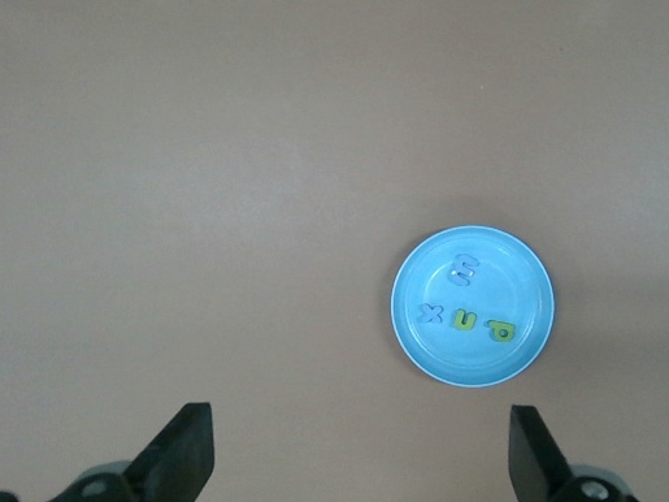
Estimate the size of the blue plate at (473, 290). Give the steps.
Real size ≈ 20.0 cm
Opposite edges: (391, 306), (554, 306)
Size in pixels = 554 − 391 = 163 px
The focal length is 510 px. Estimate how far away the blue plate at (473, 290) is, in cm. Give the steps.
Depth = focal length × real size ÷ size in pixels = 510 × 20.0 ÷ 163 = 62.6 cm
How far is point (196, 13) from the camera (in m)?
0.658
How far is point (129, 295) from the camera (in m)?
0.665
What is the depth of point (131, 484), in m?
0.112
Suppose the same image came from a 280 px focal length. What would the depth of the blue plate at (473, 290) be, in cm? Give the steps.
Depth = focal length × real size ÷ size in pixels = 280 × 20.0 ÷ 163 = 34.4 cm
